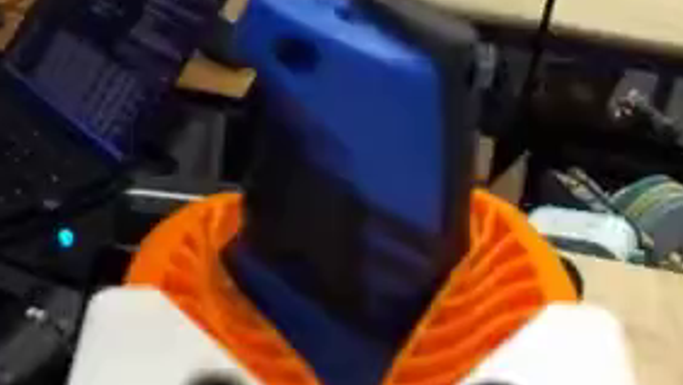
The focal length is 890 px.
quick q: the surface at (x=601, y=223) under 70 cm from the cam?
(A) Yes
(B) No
(B)
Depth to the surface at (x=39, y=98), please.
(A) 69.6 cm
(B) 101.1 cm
(B)
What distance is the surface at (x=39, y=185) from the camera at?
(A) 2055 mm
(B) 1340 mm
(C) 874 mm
(C)
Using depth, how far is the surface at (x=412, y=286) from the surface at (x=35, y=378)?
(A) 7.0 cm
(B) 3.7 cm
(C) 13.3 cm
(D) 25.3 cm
(D)
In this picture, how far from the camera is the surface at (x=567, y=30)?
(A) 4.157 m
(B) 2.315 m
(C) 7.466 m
(B)
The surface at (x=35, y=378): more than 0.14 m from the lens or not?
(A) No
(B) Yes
(B)
